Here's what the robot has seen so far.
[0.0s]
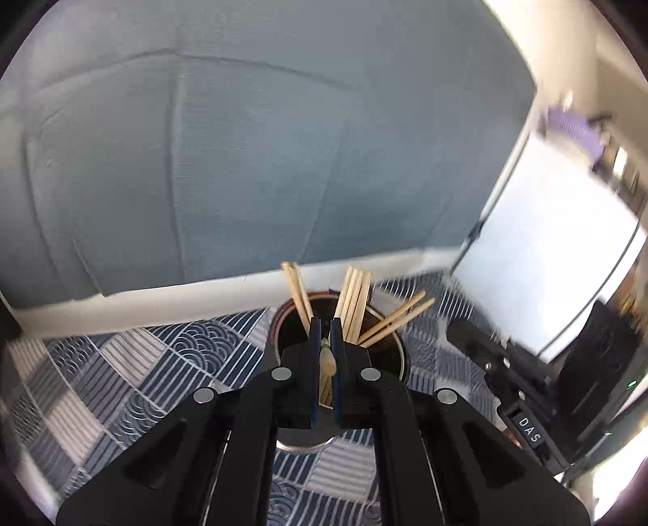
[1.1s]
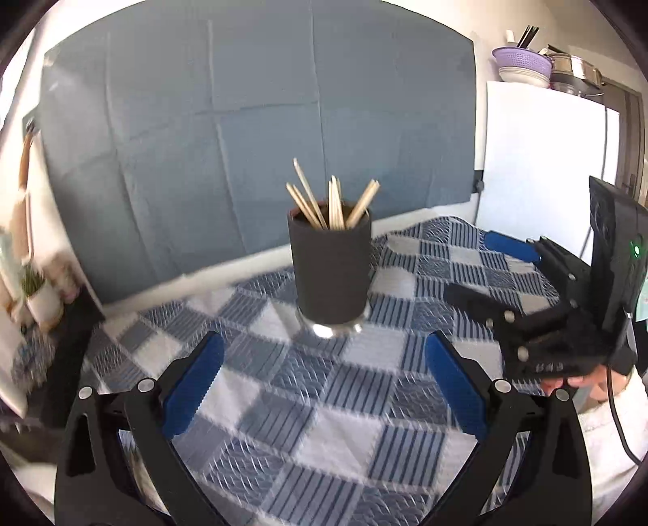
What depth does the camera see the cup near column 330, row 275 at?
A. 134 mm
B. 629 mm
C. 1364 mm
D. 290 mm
D. 290 mm
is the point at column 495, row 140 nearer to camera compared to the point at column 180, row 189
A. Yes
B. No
B. No
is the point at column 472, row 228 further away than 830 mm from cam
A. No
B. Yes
A. No
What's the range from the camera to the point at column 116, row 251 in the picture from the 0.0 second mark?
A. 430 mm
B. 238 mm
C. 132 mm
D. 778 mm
B. 238 mm
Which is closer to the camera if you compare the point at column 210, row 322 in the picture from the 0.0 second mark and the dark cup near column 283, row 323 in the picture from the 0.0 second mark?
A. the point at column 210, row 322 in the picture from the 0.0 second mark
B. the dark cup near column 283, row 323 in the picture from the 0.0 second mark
B. the dark cup near column 283, row 323 in the picture from the 0.0 second mark
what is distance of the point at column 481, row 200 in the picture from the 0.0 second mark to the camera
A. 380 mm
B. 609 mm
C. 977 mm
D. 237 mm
B. 609 mm
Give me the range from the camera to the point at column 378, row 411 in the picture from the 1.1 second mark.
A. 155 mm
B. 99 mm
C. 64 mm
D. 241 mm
D. 241 mm
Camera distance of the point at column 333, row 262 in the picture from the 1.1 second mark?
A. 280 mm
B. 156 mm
A. 280 mm
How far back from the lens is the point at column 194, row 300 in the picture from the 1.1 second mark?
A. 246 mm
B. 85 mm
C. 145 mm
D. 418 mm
D. 418 mm
